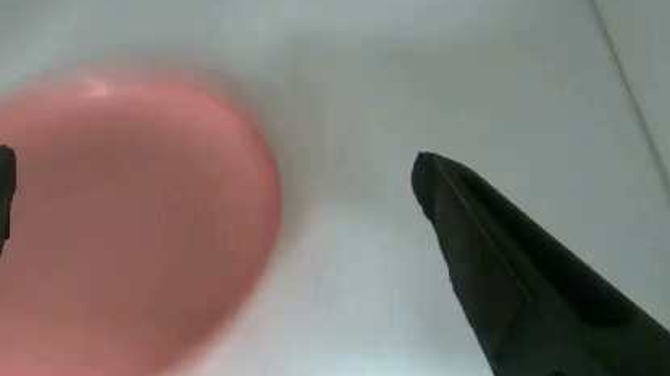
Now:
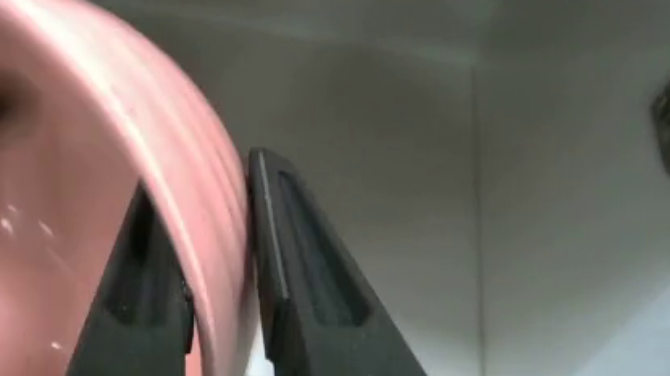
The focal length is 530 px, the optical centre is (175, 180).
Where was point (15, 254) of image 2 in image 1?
out of view
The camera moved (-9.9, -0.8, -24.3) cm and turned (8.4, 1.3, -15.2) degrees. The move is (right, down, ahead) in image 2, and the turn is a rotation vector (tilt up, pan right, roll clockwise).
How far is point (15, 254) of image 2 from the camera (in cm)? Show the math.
In image 1: out of view, so can't triangulate
Depth ≈ 18.7 cm
